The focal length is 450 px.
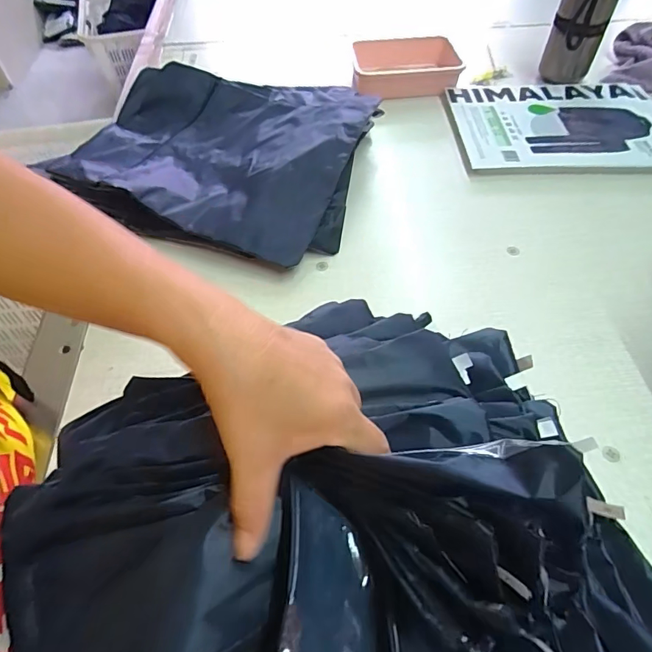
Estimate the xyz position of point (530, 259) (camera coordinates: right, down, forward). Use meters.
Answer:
(0.229, -0.075, 0.507)

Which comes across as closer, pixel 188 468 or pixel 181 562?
pixel 181 562

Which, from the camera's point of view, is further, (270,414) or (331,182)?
(331,182)

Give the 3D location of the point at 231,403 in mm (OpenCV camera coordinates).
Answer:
(-47, 38, 226)

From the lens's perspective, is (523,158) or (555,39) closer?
(523,158)

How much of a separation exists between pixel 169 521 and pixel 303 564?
7.7cm

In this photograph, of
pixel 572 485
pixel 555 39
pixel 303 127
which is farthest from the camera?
pixel 555 39

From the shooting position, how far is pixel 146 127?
2.057 ft

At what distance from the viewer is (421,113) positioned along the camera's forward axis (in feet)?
2.250

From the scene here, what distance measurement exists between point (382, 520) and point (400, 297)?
29.1 cm

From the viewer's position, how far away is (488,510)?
219 mm

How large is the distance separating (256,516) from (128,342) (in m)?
0.279

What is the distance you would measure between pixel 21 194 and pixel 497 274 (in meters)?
0.436

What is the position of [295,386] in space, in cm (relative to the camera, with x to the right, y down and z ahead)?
(-1.6, 3.1, 23.1)

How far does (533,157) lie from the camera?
60.9 cm

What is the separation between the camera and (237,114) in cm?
64.0

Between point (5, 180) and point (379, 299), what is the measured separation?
34.1cm

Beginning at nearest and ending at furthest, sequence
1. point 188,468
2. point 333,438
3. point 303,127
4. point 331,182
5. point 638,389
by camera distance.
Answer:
point 333,438 < point 188,468 < point 638,389 < point 331,182 < point 303,127

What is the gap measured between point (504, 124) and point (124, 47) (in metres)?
1.794

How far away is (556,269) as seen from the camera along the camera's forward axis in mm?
495

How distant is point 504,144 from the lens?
62.0cm

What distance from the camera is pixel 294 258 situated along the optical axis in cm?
48.7

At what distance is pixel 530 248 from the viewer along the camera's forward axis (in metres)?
0.515
